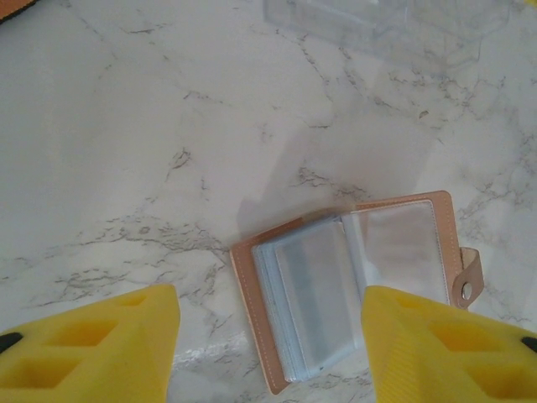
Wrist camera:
Using clock directions with 12 straight ahead, is the leather cover at column 461, row 260 nearer 3 o'clock or 9 o'clock for someone behind the camera facing the same way? 3 o'clock
After a vertical flip (top swapped with bottom), which half of the image would the part of the leather cover at column 461, row 260 be in, left or right? right
